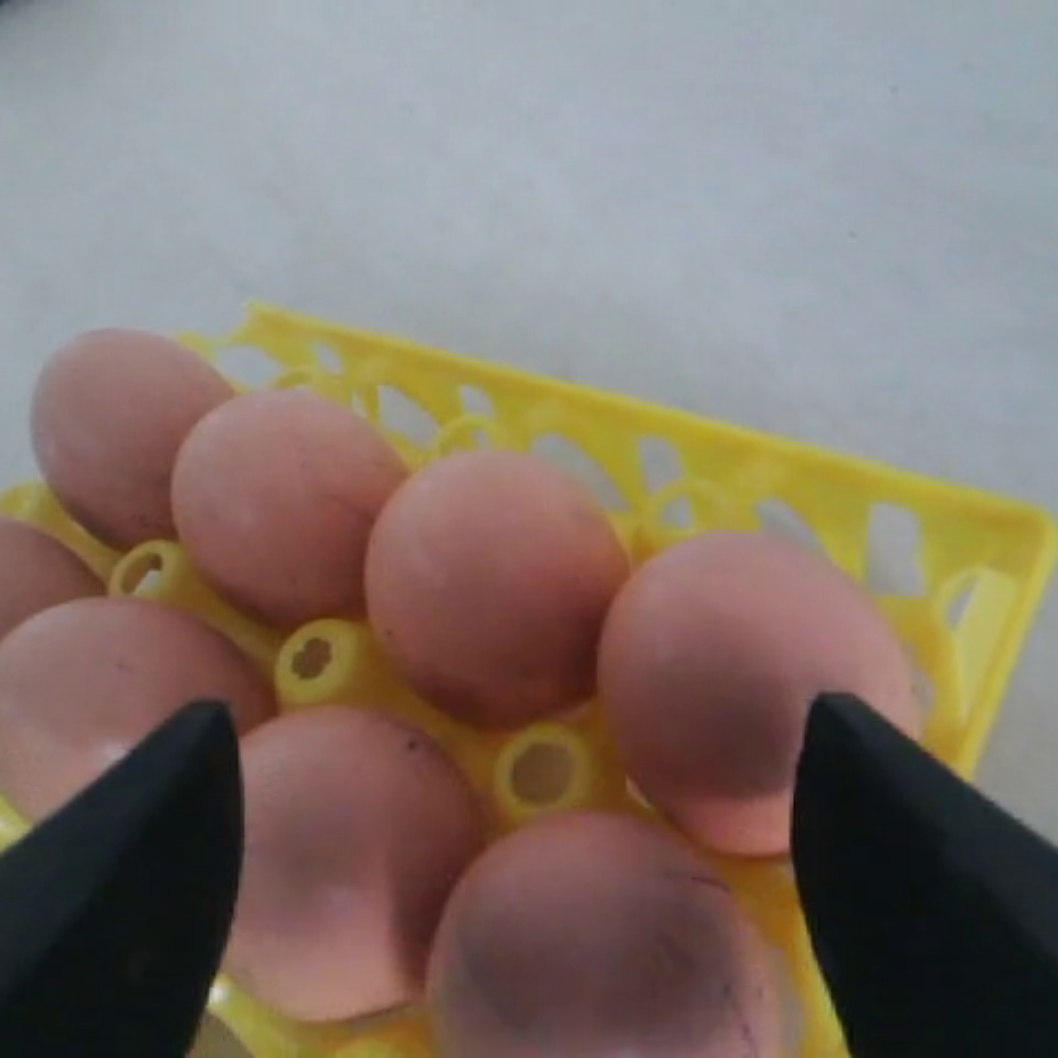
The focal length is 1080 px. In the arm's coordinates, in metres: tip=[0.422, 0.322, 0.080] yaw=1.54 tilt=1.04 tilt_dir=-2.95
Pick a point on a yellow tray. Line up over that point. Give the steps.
Yellow tray: at (968, 538)
Spot straight below the gripper: (565, 833)
Error right in the picture ≈ 0.060 m
Error up in the picture ≈ 0.056 m
Picture right, in the arm's axes = (cos(yaw), sin(yaw)) = (cos(1.54), sin(1.54)) = (0.031, 1.000)
Picture up, in the arm's axes = (-sin(yaw), cos(yaw)) = (-1.000, 0.031)
Move = error right × picture right + error up × picture up = 0.060 × (0.031, 1.000) + 0.056 × (-1.000, 0.031) = (-0.054, 0.062) m
New position = tip + move = (0.422, 0.322) + (-0.054, 0.062) = (0.368, 0.384) m
Distance to move = √((-0.054)² + 0.062²) = 0.082 m
Lined up before the move (within 0.02 m)? 0.082 ≥ 0.02, so no
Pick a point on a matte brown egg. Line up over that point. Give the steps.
Matte brown egg: at (91, 673)
Spot straight below the gripper: (565, 833)
Error right in the picture ≈ -0.077 m
Error up in the picture ≈ 0.033 m
Picture right, in the arm's axes = (cos(yaw), sin(yaw)) = (cos(1.54), sin(1.54)) = (0.031, 1.000)
Picture up, in the arm's axes = (-sin(yaw), cos(yaw)) = (-1.000, 0.031)
Move = error right × picture right + error up × picture up = -0.077 × (0.031, 1.000) + 0.033 × (-1.000, 0.031) = (-0.035, -0.076) m
New position = tip + move = (0.422, 0.322) + (-0.035, -0.076) = (0.387, 0.246) m
Distance to move = √((-0.035)² + (-0.076)²) = 0.084 m
Lined up before the move (within 0.02 m)? 0.084 ≥ 0.02, so no
